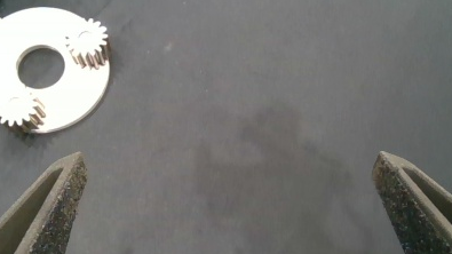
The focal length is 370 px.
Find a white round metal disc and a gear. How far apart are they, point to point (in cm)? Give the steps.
White round metal disc: at (36, 28), depth ≈ 38.6 cm
Gear: at (89, 39), depth ≈ 37.1 cm
Difference across the image ≈ 6.3 cm
Depth difference = 38.6 − 37.1 = 1.5 cm
Straight-line distance = √(difference across the image² + depth difference²) = √(6.3² + 1.5²) = 6.5 cm
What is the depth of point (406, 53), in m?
0.414
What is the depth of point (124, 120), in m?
0.378
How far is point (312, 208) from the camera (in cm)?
37.0
